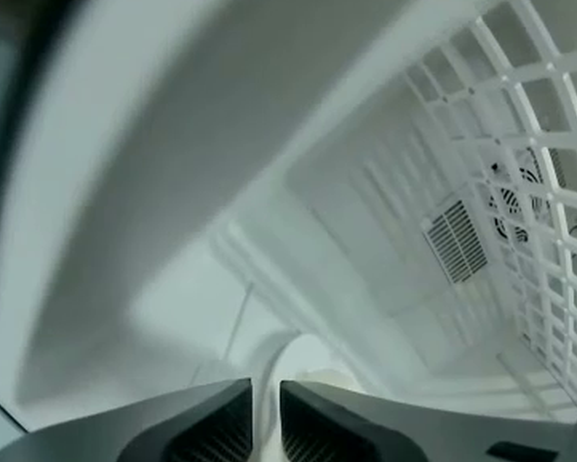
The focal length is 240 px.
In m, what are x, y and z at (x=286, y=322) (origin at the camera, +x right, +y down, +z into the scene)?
(-0.001, 0.079, 0.201)

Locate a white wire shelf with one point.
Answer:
(560,218)

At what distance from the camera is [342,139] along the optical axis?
195 mm

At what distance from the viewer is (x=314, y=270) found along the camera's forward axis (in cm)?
22.8

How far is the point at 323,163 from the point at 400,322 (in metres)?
0.189

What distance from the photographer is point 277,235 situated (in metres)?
0.217

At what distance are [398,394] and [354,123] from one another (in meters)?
0.335

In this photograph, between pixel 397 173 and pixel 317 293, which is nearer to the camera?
pixel 397 173

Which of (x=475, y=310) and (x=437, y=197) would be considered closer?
(x=437, y=197)

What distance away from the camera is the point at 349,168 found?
0.203 meters

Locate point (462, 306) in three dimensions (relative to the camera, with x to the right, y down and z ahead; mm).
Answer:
(205, 83, 242)

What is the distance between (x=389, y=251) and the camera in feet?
0.737

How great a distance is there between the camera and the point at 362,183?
0.679 ft

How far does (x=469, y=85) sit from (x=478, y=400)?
1.075 ft

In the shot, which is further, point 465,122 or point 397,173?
point 397,173

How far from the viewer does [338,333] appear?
0.245 meters

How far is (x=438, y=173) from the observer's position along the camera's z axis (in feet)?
0.666

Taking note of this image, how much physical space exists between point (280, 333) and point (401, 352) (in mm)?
173
